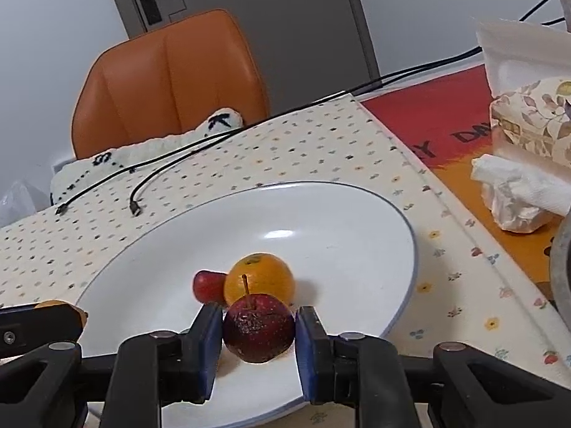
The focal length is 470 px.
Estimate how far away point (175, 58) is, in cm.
95.7
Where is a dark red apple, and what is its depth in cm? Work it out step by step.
Position in the image: (256, 321)
Edge pixels: (258, 294), (258, 362)
Size in the image = 362 - 294 = 68 px
Real size ≈ 2.1 cm
Depth = focal length * real size / size in the image = 470 * 2.1 / 68 = 14.5 cm
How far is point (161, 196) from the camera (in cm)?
49.2
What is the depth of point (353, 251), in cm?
26.8
